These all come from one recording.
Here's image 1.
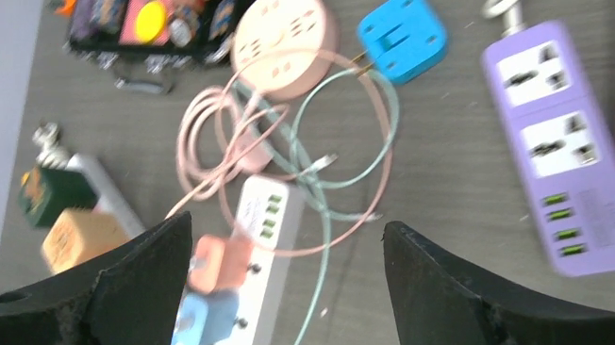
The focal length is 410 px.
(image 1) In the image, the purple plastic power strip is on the right.
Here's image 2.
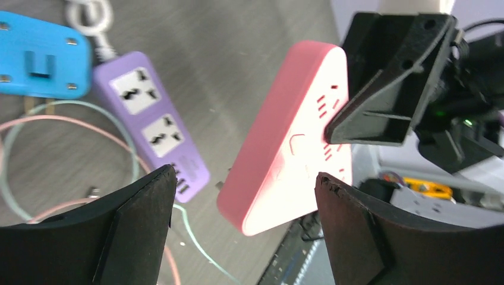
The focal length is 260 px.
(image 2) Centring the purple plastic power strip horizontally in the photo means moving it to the right.
